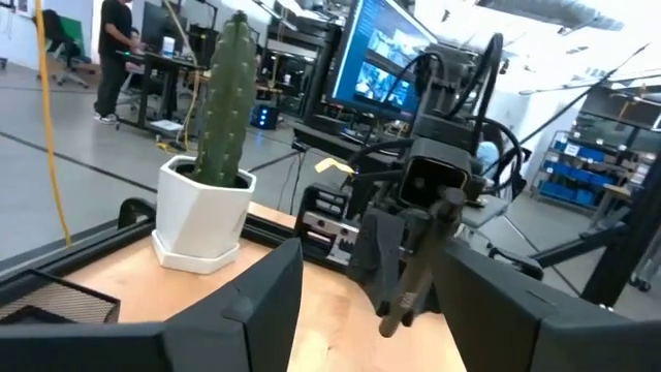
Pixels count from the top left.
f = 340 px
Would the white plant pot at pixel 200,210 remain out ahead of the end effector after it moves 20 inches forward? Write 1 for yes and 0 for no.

0

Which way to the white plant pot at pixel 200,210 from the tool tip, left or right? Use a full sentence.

To grasp the white plant pot at pixel 200,210, the jaws have to slide left.

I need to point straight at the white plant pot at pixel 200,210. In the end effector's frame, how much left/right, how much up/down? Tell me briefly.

Go 7.5 inches left and 4.9 inches down.

